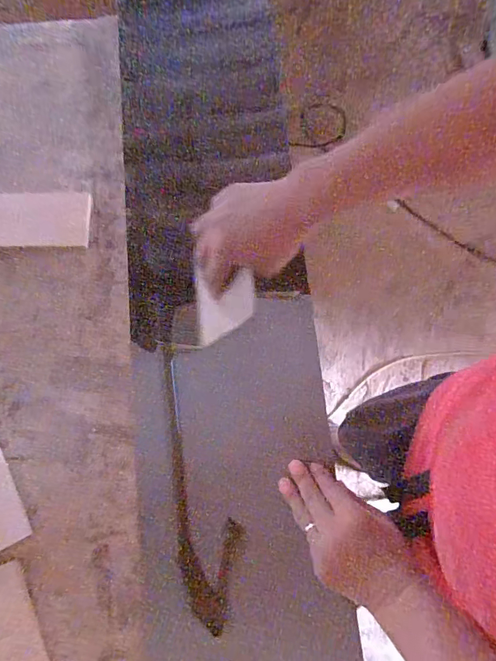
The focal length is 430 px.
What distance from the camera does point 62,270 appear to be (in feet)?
1.868

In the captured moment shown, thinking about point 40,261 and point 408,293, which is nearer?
point 40,261

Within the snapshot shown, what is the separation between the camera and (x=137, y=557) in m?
0.459

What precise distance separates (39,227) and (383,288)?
3.628 feet

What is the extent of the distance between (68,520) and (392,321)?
1170 millimetres

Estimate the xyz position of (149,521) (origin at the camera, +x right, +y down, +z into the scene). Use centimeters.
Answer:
(-11.2, 21.8, 47.3)

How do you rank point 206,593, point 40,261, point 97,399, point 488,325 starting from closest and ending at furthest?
point 206,593
point 97,399
point 40,261
point 488,325

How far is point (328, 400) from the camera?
132.5cm

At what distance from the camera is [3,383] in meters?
0.521

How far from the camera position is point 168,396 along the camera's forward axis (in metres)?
0.514

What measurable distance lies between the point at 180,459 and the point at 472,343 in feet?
3.832

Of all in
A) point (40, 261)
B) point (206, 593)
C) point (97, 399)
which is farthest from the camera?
point (40, 261)

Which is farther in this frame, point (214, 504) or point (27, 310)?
point (27, 310)

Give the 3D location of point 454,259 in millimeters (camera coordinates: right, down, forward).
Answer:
(656, -222, 1411)

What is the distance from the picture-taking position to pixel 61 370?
0.526 metres

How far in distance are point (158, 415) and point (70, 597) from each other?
8.60 inches

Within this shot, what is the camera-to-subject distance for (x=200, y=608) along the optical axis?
1.434 feet

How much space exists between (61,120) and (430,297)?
1178mm

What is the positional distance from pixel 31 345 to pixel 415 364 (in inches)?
44.93

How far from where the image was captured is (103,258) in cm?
57.9

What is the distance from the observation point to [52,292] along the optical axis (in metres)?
0.560

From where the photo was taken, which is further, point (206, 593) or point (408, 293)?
point (408, 293)

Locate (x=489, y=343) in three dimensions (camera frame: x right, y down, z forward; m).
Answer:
(0.755, 0.044, 1.368)
